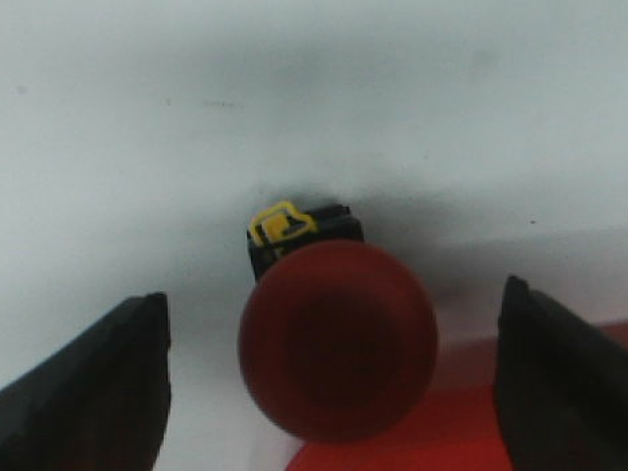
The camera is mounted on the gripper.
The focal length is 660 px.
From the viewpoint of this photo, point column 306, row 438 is 13.5 centimeters away.
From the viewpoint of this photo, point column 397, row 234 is 20.6 centimeters away.
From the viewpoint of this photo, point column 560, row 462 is 9.5 centimeters away.
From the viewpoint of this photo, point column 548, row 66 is 20.5 centimeters away.
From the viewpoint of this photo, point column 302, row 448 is 18.2 centimeters away.
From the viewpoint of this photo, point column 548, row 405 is 9.9 centimeters away.
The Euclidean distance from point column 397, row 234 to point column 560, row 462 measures 11.6 centimeters.
